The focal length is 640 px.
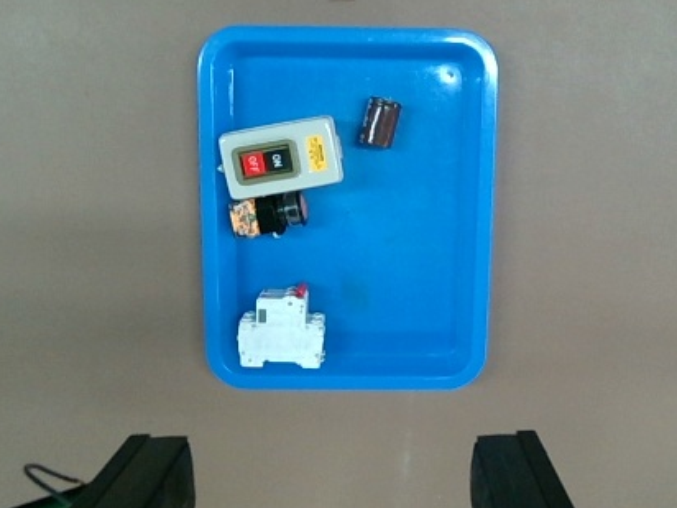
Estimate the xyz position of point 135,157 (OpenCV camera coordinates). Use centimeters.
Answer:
(-18.9, -9.1, 60.1)

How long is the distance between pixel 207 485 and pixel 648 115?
0.569 meters

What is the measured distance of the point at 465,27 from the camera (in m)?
0.565

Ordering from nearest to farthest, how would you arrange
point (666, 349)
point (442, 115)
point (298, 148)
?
point (298, 148)
point (442, 115)
point (666, 349)

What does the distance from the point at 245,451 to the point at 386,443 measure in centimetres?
14.4

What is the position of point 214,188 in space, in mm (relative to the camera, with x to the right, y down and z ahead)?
(-110, -59, 574)

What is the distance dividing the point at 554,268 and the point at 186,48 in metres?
0.404

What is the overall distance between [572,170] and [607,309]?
0.474 feet

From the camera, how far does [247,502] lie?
2.209ft

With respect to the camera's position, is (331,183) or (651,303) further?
(651,303)

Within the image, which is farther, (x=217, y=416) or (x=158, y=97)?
(x=217, y=416)

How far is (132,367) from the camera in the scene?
645 mm

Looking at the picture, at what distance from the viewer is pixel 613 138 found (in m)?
0.582

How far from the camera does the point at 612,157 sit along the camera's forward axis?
0.586m

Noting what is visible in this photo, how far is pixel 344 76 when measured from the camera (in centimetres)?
57.9

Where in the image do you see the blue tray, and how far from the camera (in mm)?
[416,239], 609 mm

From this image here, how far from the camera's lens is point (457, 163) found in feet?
1.941

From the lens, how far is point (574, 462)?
2.143ft
